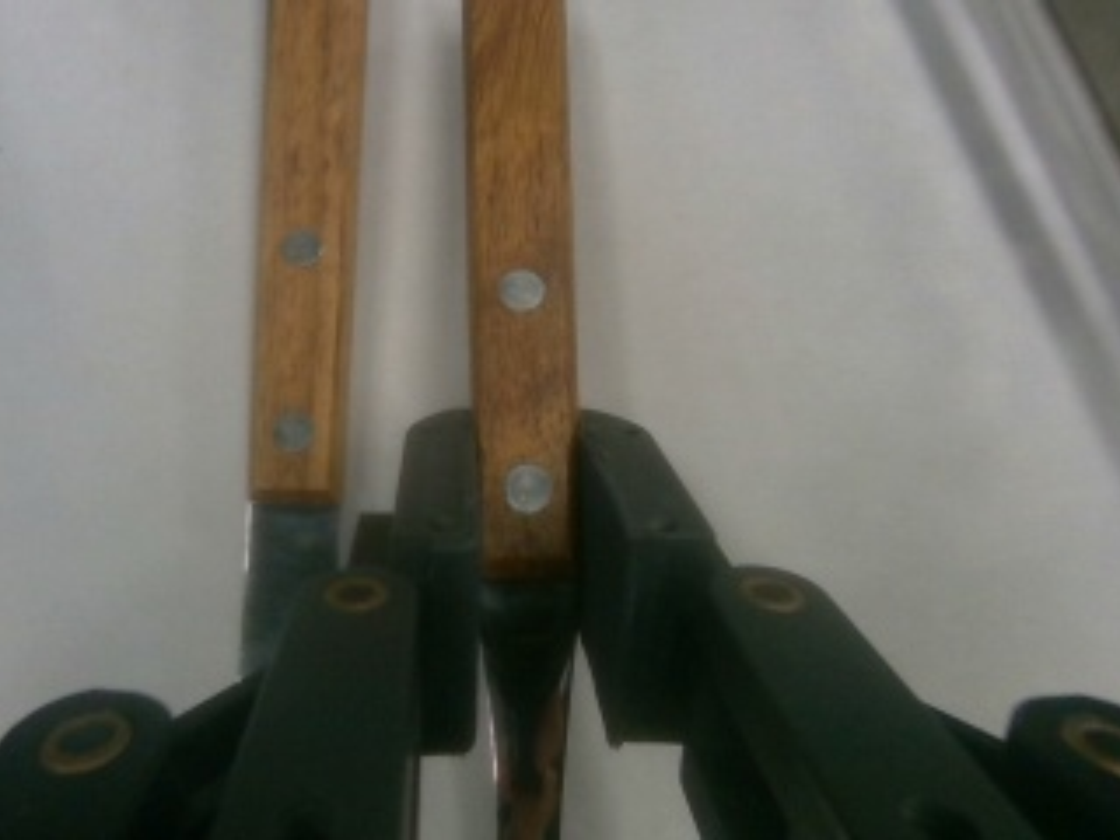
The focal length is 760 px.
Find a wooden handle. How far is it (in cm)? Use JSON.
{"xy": [302, 43], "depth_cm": 11.7}
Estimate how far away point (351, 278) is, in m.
0.109
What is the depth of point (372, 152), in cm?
12.7
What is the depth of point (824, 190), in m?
0.132
